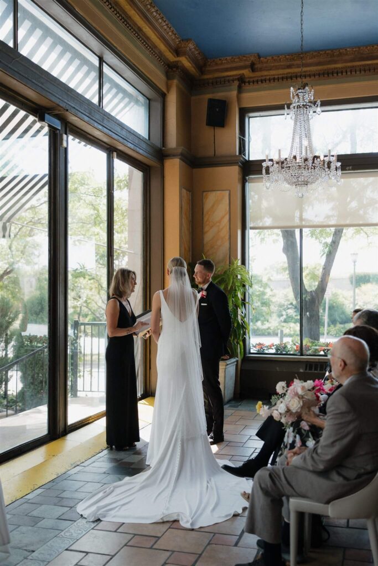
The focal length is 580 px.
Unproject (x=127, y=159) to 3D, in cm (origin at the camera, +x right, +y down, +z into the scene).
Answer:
(-73, -148, 687)

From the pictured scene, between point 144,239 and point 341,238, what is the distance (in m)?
2.64

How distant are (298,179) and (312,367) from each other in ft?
8.66

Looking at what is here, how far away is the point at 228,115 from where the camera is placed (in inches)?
312

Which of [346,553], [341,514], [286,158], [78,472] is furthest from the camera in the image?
[286,158]

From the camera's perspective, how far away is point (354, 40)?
7.14m

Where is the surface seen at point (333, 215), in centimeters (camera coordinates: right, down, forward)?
(194, -91, 771)

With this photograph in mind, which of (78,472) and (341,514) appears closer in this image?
(341,514)

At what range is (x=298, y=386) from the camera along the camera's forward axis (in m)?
2.85

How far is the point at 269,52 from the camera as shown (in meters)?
7.55

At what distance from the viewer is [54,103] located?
484cm

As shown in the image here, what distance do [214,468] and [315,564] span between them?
137 centimetres

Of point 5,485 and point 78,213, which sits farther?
point 78,213

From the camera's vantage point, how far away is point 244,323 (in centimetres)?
758

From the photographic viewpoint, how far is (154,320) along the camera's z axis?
14.6 feet

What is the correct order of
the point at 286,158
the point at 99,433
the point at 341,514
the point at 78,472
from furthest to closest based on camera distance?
the point at 286,158
the point at 99,433
the point at 78,472
the point at 341,514

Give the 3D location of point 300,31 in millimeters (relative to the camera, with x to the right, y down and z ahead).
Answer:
(1333, -3006, 6859)

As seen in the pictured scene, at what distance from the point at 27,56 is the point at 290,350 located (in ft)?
16.7

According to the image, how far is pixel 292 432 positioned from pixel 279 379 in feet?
15.6

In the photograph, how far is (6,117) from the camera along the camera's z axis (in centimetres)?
453

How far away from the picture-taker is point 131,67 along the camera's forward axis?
6.44m

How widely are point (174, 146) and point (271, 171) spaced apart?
4.82 ft
